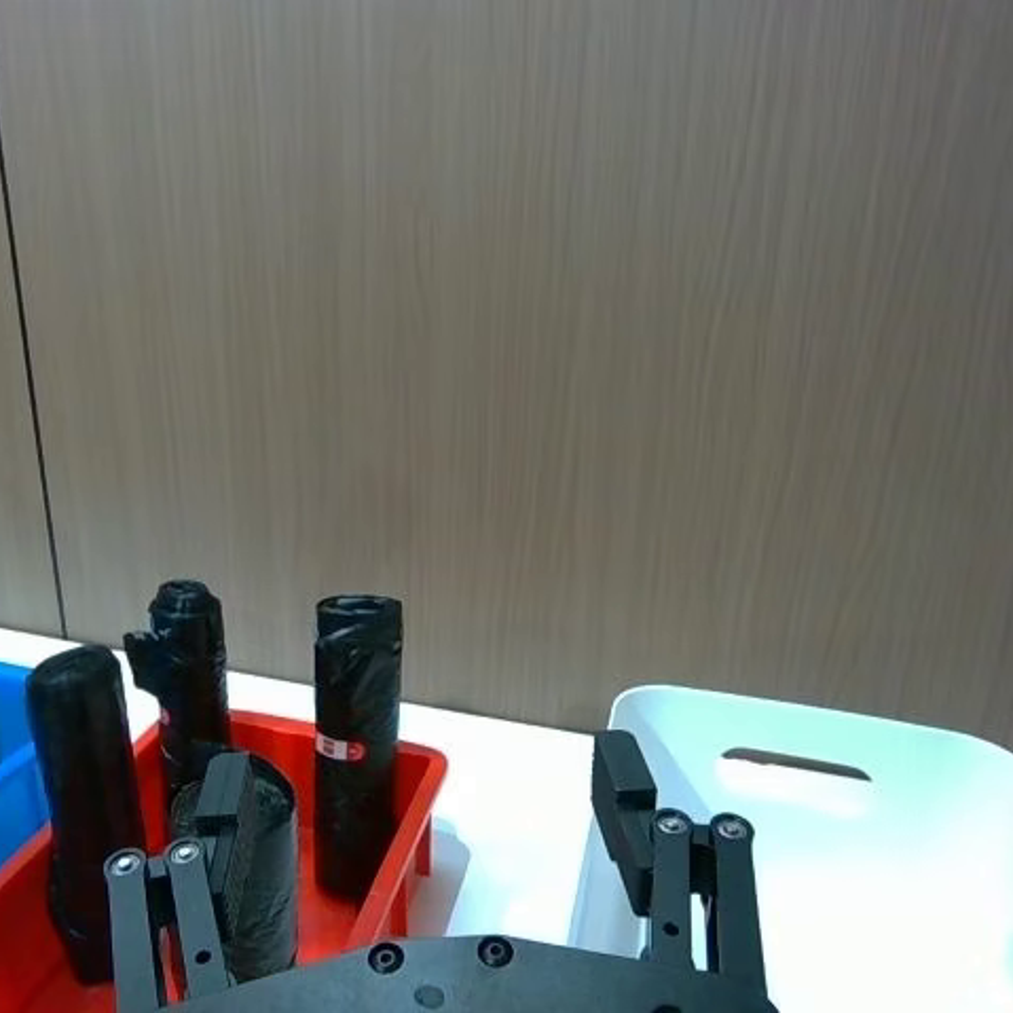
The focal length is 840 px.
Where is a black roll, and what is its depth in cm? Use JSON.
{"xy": [77, 711], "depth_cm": 36.0}
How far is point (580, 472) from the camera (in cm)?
56.5
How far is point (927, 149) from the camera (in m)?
0.450
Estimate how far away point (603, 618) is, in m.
0.591
